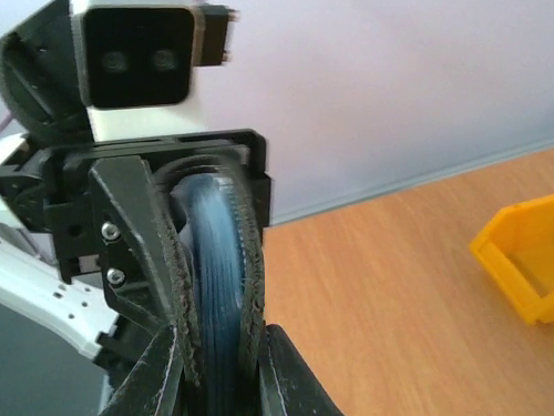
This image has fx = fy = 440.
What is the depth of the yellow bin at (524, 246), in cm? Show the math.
Physical size ≈ 13.3 cm
Edges: (522, 203), (522, 317)
Size in pixels = 317 − 203 = 114 px
Distance from the camera = focal length × physical size ÷ size in pixels = 440 × 13.3 ÷ 114 = 51.3 cm
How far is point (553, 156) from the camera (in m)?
0.66
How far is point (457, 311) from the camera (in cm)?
52.1
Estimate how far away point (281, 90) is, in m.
0.67
